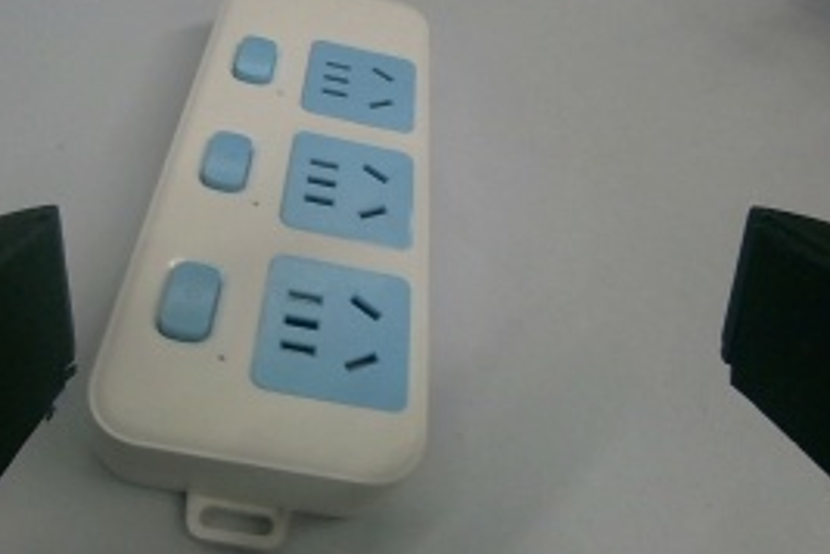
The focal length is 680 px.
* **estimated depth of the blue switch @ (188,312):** 149 millimetres.
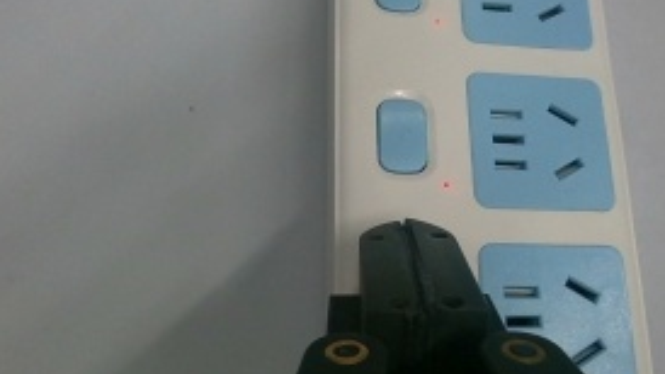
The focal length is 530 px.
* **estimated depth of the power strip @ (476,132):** 125 millimetres.
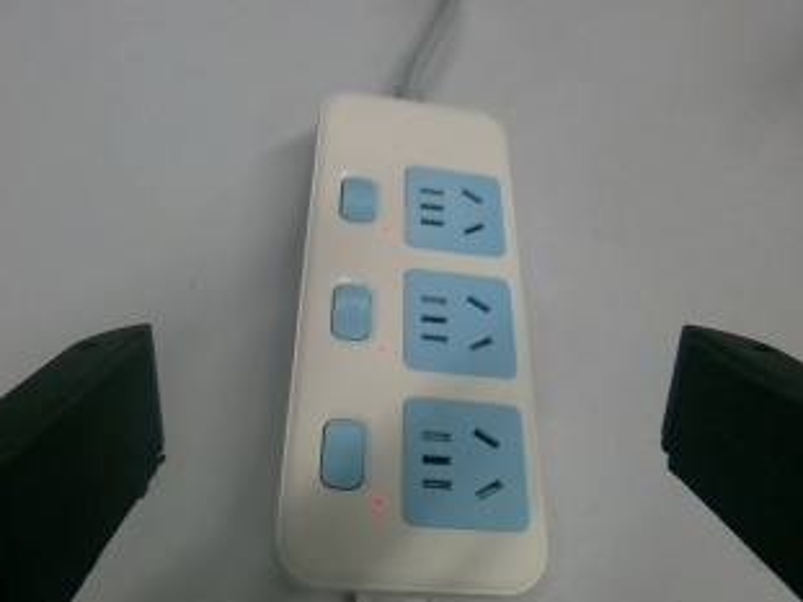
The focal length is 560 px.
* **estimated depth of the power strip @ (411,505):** 146 millimetres.
